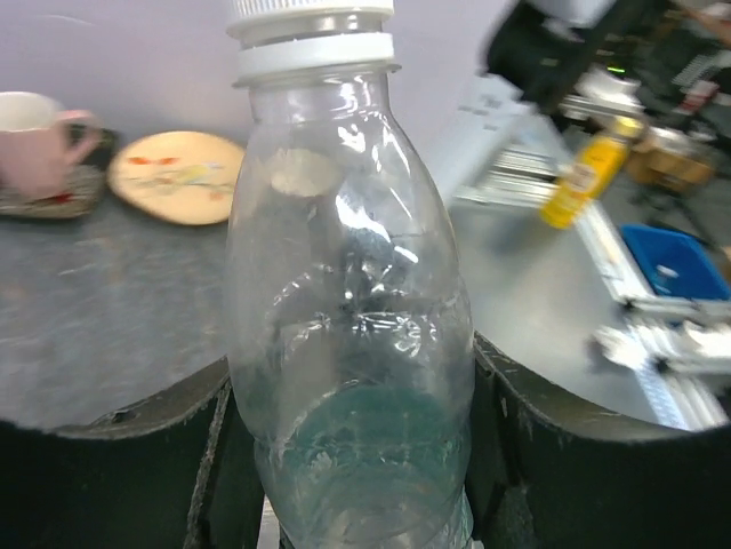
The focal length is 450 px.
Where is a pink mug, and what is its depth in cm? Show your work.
Pixel: (37, 154)
Edge pixels: (50, 98), (50, 196)
Size in the image = 196 - 98 = 98 px
Real size ≈ 12.0 cm
Depth = focal length × real size / size in the image = 450 × 12.0 / 98 = 55.1 cm
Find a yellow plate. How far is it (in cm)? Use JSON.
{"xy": [178, 176], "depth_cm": 66.8}
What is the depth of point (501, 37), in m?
0.435
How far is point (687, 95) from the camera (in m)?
3.361
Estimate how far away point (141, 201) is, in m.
0.605
